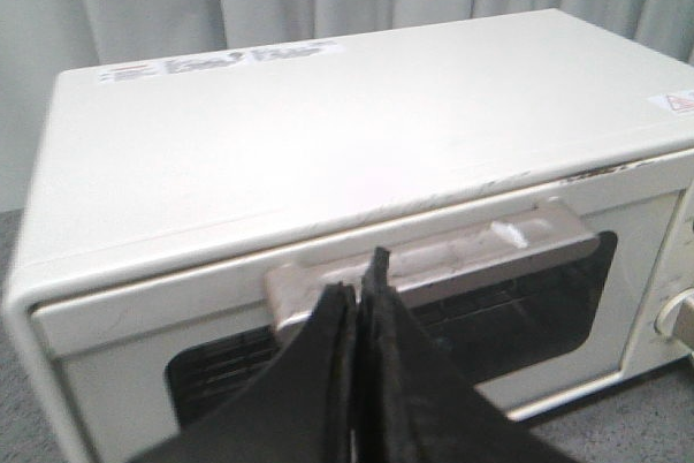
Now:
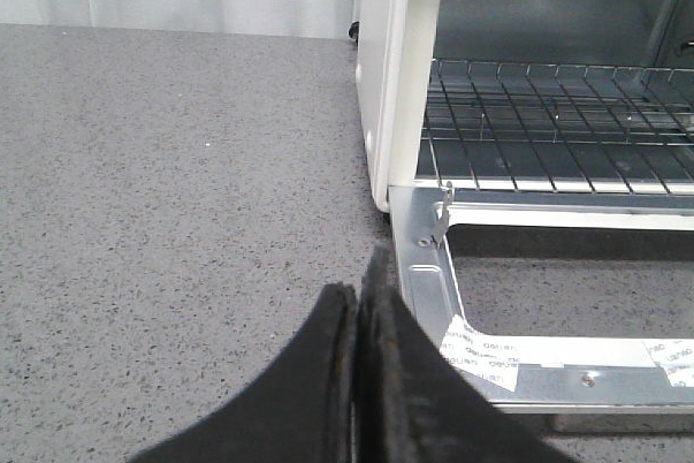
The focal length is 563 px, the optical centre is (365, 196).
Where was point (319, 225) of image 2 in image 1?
out of view
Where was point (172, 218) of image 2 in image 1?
out of view
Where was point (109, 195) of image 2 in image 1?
out of view
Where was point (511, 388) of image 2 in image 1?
out of view
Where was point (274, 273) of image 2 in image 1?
out of view
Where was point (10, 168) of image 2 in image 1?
out of view
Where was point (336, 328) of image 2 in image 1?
on the gripper
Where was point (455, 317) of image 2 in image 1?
out of view
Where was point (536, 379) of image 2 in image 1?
out of view
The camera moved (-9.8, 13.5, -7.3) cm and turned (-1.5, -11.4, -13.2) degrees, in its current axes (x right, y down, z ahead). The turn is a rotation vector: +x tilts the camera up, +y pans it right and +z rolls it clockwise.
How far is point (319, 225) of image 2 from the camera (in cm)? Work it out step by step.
Same point in image 1: out of view, so can't triangulate
Depth ~ 40.4 cm
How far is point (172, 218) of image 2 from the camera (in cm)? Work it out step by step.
Same point in image 1: out of view, so can't triangulate
Depth ~ 39.9 cm
